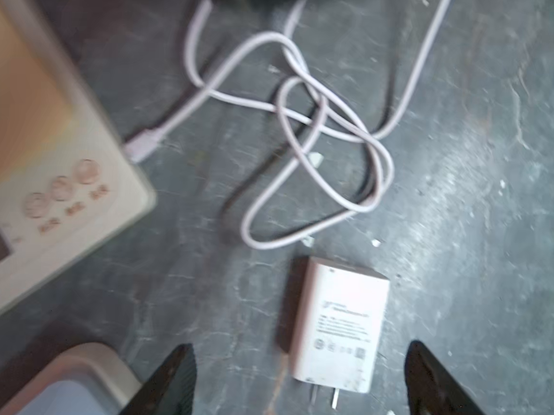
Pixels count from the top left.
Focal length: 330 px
Along the tool axis, the scale at (76, 194) sits beyond the tool tip by 9cm.
Along the tool axis, the USB charger block at (342, 302) sits beyond the tool tip by 7cm.
Compared with the fingertips, the scale at (76, 194) sits off to the side by 12cm to the left.
Relative to my fingers, the USB charger block at (342, 302) is on my right.
